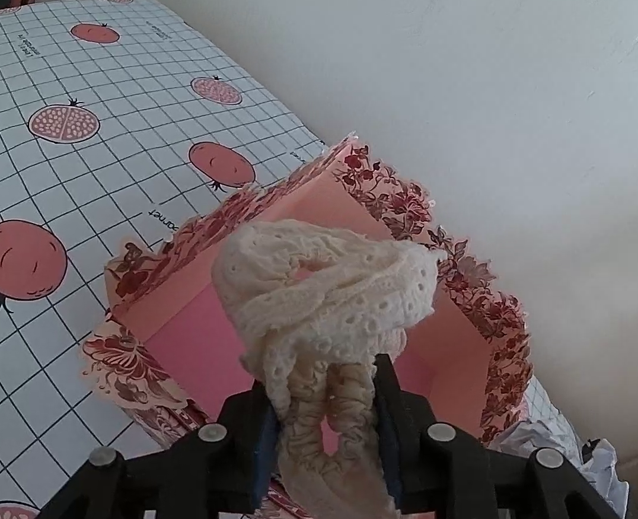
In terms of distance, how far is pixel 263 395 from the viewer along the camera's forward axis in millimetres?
93

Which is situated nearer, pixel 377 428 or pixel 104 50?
pixel 377 428

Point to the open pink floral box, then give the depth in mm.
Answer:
(502,327), 290 mm

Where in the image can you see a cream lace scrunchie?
(324, 296)

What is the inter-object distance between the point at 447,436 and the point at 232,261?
0.08 metres

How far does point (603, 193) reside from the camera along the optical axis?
38.6 cm

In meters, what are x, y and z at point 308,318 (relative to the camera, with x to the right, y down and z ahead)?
(-0.003, 0.015, 0.094)

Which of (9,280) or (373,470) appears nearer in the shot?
(373,470)

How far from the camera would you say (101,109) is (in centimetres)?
28.7

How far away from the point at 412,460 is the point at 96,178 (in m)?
0.29

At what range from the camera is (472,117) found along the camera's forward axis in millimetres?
434

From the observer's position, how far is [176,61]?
15.93 inches

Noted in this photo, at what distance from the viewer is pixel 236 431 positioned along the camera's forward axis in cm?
7.9

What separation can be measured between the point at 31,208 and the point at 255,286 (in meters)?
0.22

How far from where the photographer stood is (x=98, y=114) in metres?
0.28

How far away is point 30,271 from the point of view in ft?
0.59

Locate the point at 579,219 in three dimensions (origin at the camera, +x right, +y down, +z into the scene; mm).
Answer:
(368, -60, 418)

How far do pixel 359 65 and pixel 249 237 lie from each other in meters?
0.46

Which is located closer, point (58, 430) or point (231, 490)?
point (231, 490)
